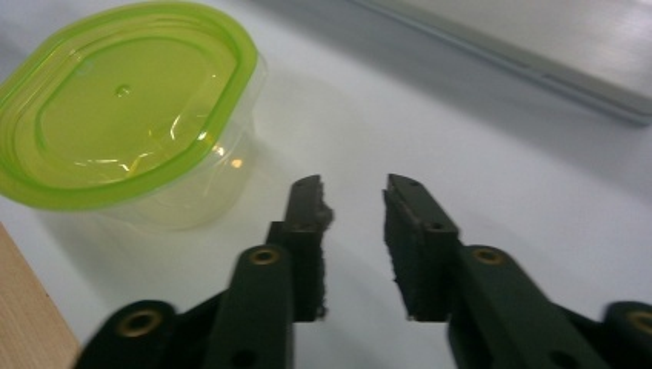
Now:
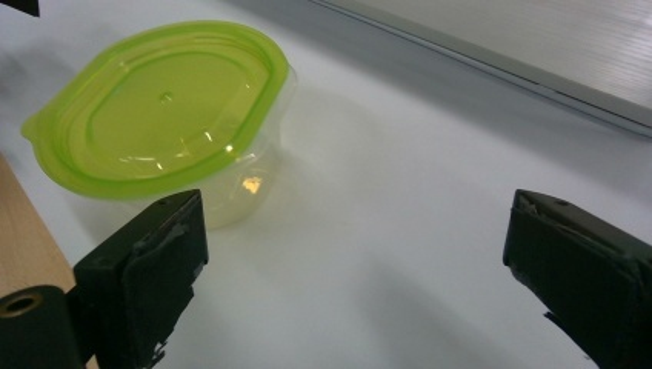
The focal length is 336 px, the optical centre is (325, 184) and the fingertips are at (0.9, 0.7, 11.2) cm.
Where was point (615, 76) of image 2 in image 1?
[608, 58]
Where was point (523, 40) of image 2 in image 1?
[514, 20]
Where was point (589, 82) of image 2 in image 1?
[581, 65]
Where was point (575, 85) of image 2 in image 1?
[566, 68]
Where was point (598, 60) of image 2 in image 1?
[591, 41]
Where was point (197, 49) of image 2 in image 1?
[157, 34]
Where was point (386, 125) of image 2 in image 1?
[366, 112]
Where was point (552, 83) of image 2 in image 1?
[543, 67]
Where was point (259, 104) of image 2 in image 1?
[226, 95]
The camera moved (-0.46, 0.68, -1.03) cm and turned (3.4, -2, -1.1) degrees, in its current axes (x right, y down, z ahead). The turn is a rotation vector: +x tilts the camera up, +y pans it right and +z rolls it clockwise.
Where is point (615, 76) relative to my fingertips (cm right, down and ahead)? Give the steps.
Same point in image 1: (608, 58)
Lens distortion: small, but the parallax is too slight for a reliable depth
Estimated depth ≈ 18.1 cm
Right of the camera ≈ 15.8 cm
Down from the camera ≈ -5.9 cm
From the fingertips = (right, down, depth) − fingertips = (15.8, -5.9, 18.1) − (0.9, 0.7, 11.2) = (14.9, -6.6, 6.9) cm
Between the fingers? no
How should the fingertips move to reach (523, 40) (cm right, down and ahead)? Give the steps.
Same point in image 1: (514, 20)
Lens distortion: small
With the camera's turn undone = (514, 20) rotated by (-3.4, 2, 1.1) degrees = (527, 45)
Parallax in y = 45 − 40 = 5 px, too small to triangulate
Estimated depth ≈ 20.4 cm
Right of the camera ≈ 12.2 cm
Down from the camera ≈ -8.8 cm
From the fingertips = (right, down, depth) − fingertips = (12.2, -8.8, 20.4) − (0.9, 0.7, 11.2) = (11.3, -9.5, 9.2) cm
Between the fingers? no
